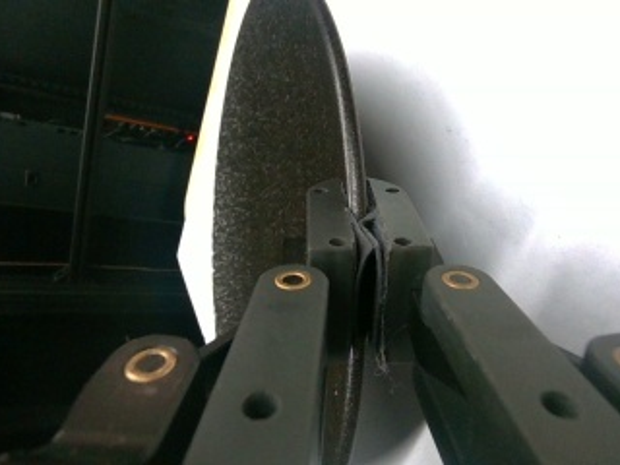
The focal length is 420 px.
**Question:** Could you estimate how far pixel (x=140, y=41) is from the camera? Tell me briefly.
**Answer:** Around 1.547 m.

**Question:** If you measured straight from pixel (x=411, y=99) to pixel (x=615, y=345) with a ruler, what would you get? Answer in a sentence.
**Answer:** It comes to 0.109 m.

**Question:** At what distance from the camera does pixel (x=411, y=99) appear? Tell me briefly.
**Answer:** Somewhere near 0.148 m.

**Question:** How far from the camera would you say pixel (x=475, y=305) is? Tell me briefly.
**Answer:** 0.069 m or so.

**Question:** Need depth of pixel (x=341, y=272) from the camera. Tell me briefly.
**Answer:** 0.086 m from the camera.

